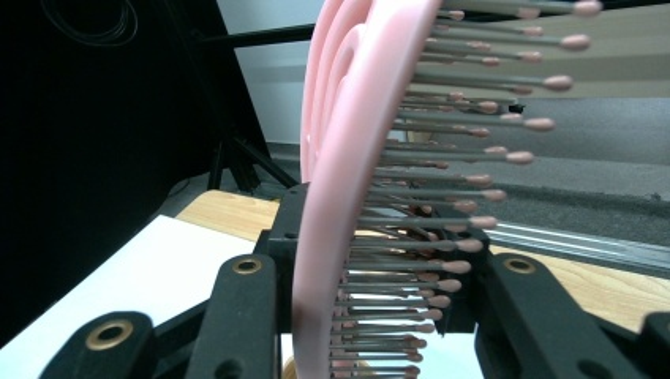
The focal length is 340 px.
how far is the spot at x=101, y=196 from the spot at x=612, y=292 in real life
1.43 m.

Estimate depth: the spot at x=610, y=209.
1.14 m.

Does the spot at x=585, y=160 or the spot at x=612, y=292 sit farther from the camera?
The spot at x=585, y=160.

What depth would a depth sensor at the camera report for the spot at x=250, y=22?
1.24 m.

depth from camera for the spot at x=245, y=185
1.74 m.

